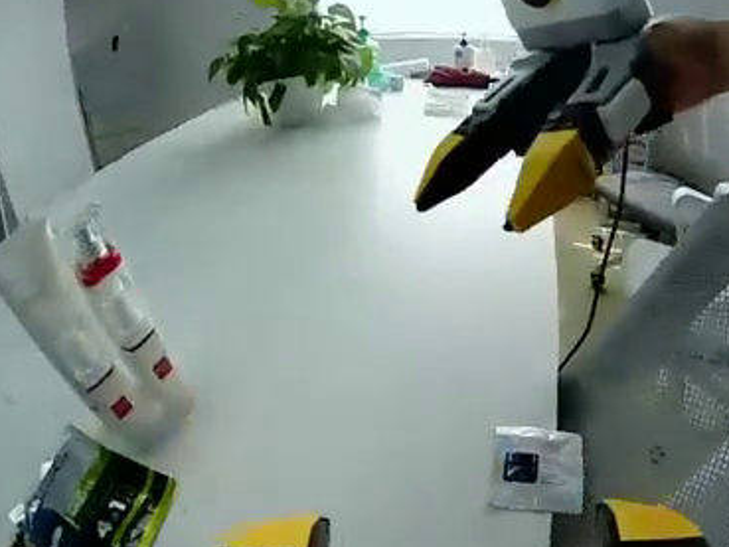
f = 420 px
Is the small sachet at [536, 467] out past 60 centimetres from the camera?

No.

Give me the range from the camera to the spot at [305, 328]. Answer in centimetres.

Approx. 37.7 centimetres.

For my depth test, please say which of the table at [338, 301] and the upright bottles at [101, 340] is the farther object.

The table.

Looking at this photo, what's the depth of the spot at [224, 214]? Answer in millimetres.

Approx. 610 millimetres.

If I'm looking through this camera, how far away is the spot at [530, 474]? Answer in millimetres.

Approx. 231 millimetres.

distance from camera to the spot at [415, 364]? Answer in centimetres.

Approx. 32.7 centimetres.

